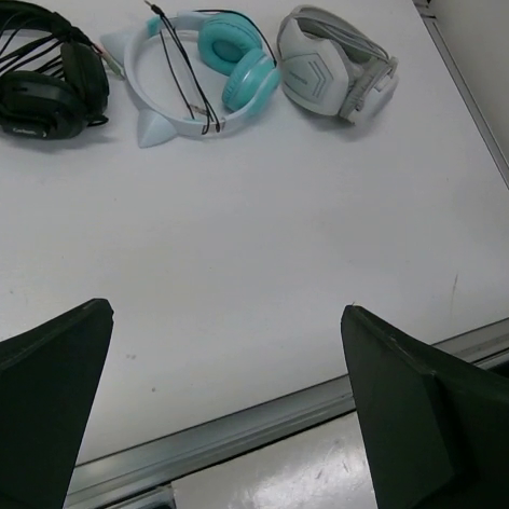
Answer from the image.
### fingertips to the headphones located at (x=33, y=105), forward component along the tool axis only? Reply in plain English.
12.2 inches ahead.

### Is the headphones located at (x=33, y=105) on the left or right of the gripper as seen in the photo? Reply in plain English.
Going by the photo, left.

